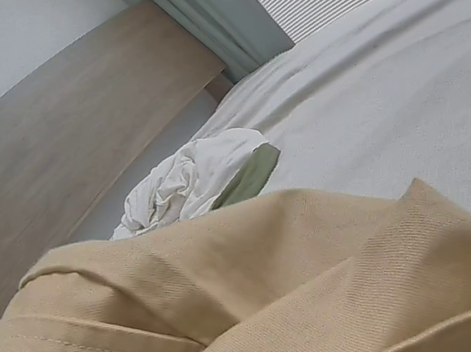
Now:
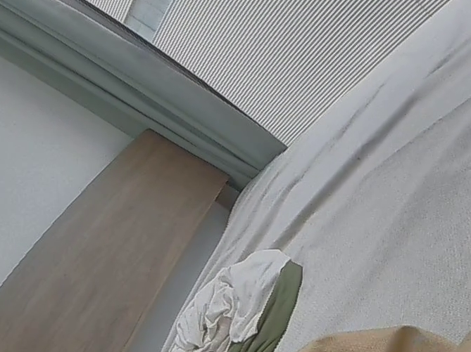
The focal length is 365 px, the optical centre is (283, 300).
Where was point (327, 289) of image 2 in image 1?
[303, 172]
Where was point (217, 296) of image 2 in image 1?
[175, 171]
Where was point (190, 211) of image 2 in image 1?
[174, 93]
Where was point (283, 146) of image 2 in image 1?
[292, 43]
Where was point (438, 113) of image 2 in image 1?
out of view
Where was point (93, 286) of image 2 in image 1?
[53, 154]
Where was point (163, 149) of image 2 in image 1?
[160, 22]
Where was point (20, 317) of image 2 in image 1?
out of view
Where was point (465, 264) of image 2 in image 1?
out of view
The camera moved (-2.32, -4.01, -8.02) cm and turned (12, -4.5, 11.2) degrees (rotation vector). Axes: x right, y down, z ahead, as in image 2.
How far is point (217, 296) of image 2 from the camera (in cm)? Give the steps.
In image 1: (175, 171)
Lens distortion: too large to triangulate
Depth by eye ≈ 59.0 cm
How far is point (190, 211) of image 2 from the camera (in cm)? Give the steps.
In image 1: (174, 93)
Lens distortion: too large to triangulate
Depth by eye ≈ 126.3 cm
